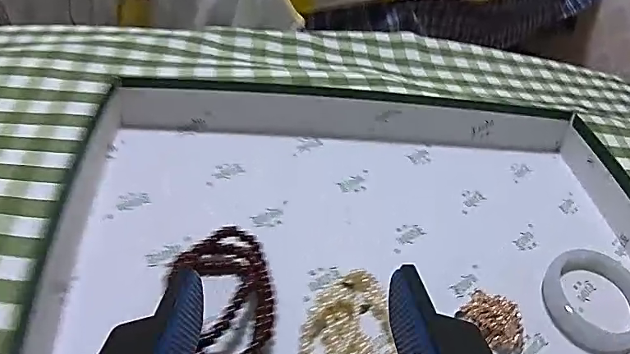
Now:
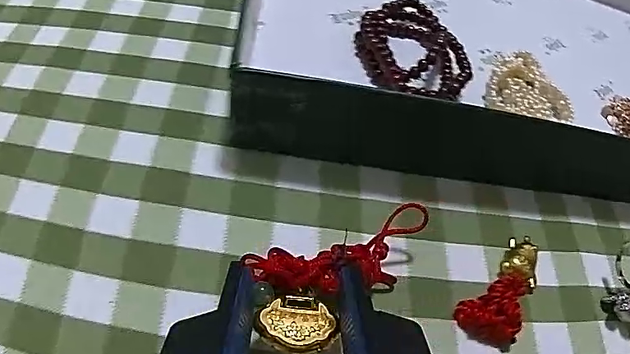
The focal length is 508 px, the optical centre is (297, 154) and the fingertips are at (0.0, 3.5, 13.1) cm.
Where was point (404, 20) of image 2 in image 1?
[221, 253]
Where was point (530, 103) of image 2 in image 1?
[347, 347]
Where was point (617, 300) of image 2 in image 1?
out of view
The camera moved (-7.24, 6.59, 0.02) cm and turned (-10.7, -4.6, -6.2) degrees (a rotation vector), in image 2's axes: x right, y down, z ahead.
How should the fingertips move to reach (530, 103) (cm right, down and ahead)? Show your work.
In image 1: (347, 347)
Lens distortion: too large to triangulate
Depth ~ 21.4 cm
Right of the camera ~ 10.6 cm
Down from the camera ~ -2.3 cm
From the fingertips = (right, down, depth) - fingertips = (10.6, -2.3, 21.4) - (0.0, 3.5, 13.1) = (10.6, -5.8, 8.3) cm
Is that point where the fingertips would close? no
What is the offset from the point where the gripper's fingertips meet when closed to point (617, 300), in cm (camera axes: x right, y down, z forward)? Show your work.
In image 1: out of view, so can't triangulate
Depth ~ 14.9 cm
Right of the camera ~ 11.4 cm
Down from the camera ~ 5.2 cm
From the fingertips = (right, down, depth) - fingertips = (11.4, 5.2, 14.9) - (0.0, 3.5, 13.1) = (11.4, 1.7, 1.8) cm
Is that point where the fingertips would close? no
